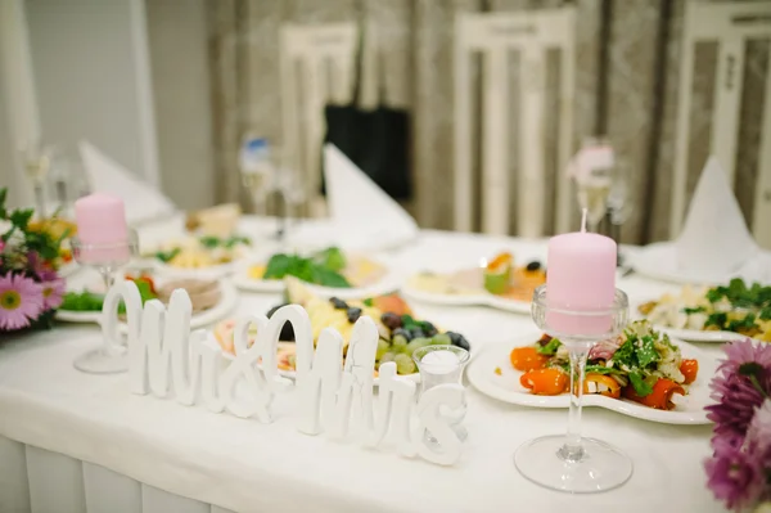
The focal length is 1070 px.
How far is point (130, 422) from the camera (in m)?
1.232
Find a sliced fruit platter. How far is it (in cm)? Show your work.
Pixel: (345, 319)
Edges: (221, 322), (468, 342)
Size in the image = √((468 - 221)² + (342 - 322)²) = 248 px
True size ≈ 31.1 cm
Depth = focal length · true size / size in the image = 1070 · 31.1 / 248 = 134.2 cm
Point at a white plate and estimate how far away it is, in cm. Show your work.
Pixel: (623, 406)
Edges: (467, 373), (713, 401)
Size in the image = √((713 - 467)² + (401 - 373)²) = 248 px
True size ≈ 29.2 cm
Depth = focal length · true size / size in the image = 1070 · 29.2 / 248 = 126.0 cm
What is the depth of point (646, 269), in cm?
170.5
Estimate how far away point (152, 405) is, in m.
1.273
